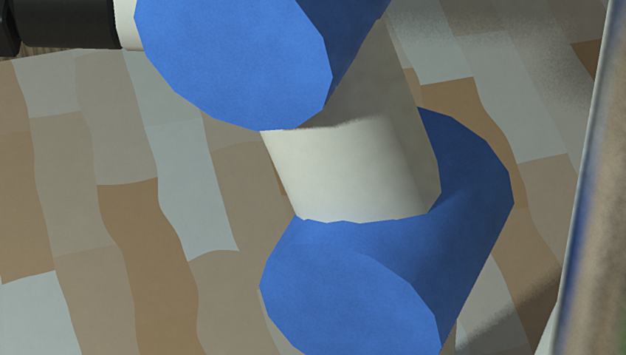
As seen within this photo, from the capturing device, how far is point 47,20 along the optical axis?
79.9 cm

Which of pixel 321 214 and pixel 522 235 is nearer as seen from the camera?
pixel 321 214

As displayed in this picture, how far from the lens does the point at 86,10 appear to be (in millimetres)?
794

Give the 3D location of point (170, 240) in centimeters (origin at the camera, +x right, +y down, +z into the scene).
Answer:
(-7.4, 3.3, 99.6)

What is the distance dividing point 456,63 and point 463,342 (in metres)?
0.206

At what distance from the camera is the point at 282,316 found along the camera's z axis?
0.769m

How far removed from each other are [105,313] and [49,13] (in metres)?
0.213

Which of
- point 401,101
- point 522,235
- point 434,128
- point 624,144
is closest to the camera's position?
point 624,144

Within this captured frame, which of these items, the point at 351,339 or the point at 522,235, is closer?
the point at 351,339

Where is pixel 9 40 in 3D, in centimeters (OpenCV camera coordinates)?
(-12.8, -5.8, 80.7)

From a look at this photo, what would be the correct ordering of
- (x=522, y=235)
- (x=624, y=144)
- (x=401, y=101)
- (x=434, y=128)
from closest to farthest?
1. (x=624, y=144)
2. (x=401, y=101)
3. (x=434, y=128)
4. (x=522, y=235)

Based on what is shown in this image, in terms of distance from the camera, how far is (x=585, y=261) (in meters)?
0.651

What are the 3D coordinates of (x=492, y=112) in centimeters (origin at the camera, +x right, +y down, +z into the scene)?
(10.0, -3.6, 106.2)

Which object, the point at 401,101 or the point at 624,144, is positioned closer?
the point at 624,144

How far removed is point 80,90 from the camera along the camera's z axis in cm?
107.7

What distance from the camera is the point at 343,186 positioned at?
0.723m

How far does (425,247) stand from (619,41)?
174 mm

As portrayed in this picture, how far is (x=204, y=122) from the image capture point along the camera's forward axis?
105.8 centimetres

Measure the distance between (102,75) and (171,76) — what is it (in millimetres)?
393

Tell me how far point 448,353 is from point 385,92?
5.63 inches

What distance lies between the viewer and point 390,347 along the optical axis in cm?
75.4

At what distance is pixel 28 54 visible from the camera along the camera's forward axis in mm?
2340

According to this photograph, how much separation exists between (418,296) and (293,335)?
0.233 ft
